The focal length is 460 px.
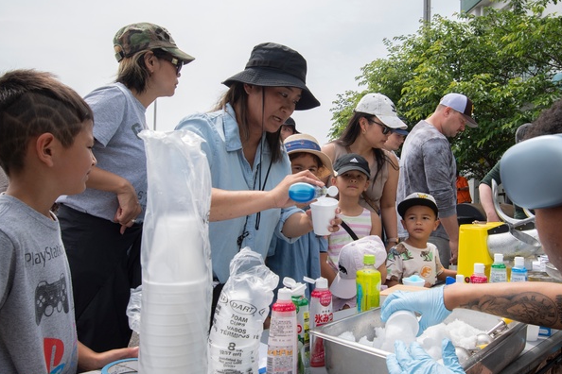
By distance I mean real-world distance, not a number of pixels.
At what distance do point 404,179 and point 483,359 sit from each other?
317 centimetres

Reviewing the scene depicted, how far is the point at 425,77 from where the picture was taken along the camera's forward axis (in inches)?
454

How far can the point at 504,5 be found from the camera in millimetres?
14730

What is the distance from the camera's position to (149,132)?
3.53 feet

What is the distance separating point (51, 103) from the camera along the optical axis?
1724 mm

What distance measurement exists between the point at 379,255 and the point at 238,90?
1.35 meters

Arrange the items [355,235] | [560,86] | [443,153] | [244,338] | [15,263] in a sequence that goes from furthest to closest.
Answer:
[560,86] → [443,153] → [355,235] → [15,263] → [244,338]

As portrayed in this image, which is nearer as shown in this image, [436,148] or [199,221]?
[199,221]

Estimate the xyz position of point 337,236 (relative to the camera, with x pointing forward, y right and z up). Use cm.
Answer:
(333, 42, -37)

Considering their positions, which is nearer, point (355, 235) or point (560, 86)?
point (355, 235)

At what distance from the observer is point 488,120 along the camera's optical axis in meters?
9.98

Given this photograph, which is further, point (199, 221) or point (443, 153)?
point (443, 153)

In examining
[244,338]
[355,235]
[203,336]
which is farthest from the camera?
[355,235]

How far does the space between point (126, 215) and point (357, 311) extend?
129 cm

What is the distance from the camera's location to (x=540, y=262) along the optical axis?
302 cm

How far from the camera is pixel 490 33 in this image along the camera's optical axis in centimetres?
1014

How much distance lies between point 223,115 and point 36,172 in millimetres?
921

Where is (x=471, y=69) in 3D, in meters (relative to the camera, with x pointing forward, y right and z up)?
(11.00, 4.79, 2.95)

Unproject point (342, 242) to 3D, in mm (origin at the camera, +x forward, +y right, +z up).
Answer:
(3288, 458, -403)

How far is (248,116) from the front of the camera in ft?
7.88

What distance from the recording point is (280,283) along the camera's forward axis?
9.17ft

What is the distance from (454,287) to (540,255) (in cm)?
163

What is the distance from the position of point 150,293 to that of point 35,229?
874mm
